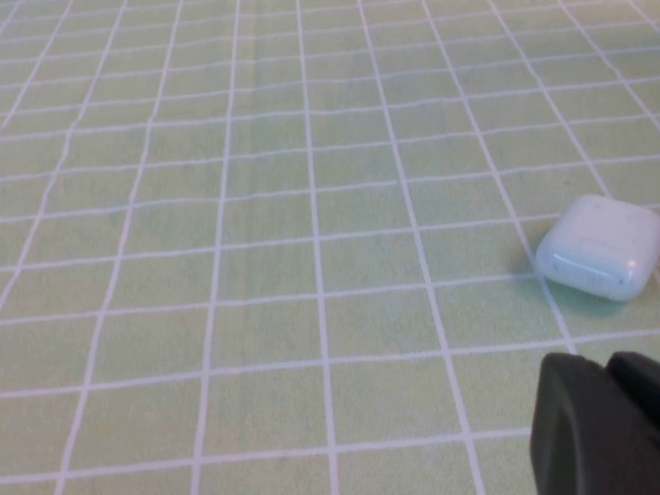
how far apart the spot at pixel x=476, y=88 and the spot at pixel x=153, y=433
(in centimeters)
28.5 cm
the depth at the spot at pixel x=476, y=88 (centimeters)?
43.6 cm
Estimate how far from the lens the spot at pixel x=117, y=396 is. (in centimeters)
28.1 cm
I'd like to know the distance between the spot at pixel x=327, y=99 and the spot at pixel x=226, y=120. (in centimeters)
6.5 cm
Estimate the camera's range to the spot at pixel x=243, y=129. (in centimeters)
42.7 cm
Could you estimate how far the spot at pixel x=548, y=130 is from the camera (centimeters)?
39.3 cm
